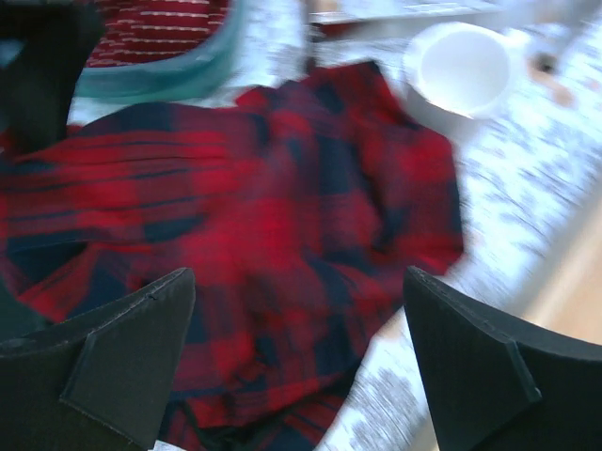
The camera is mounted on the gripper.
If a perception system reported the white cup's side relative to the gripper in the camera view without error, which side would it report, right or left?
Right.
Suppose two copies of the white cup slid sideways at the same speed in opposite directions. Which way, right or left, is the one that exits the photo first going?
Right.
